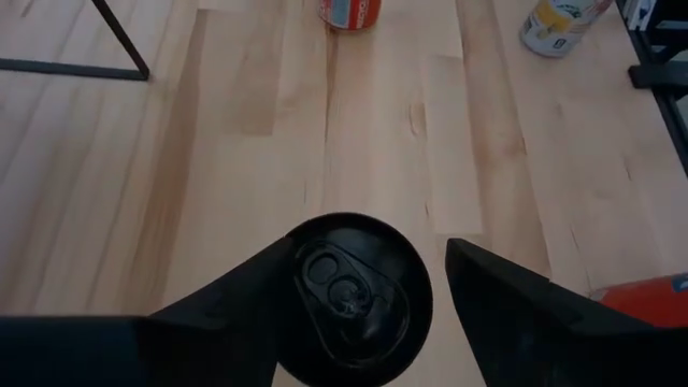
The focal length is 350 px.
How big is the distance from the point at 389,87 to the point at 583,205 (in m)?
0.20

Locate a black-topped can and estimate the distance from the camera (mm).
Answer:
[349,296], 107 mm

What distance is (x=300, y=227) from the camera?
0.11m

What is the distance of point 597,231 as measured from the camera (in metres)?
0.29

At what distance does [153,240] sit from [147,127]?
0.344 ft

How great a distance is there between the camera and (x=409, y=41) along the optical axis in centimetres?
36.2

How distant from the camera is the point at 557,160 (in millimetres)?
318

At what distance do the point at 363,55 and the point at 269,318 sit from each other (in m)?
0.32

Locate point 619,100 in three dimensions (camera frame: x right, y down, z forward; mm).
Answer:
(278, -98, 350)

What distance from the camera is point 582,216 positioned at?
0.977 ft

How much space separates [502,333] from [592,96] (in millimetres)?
373

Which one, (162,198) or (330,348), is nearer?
(330,348)

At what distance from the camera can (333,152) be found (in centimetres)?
30.6

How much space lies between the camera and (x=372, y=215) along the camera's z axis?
0.28 meters

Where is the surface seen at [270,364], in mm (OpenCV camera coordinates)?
(-18, 40, 82)

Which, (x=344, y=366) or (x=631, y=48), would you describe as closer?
(x=344, y=366)

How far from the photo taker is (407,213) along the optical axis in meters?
0.29

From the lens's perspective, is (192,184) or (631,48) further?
(631,48)
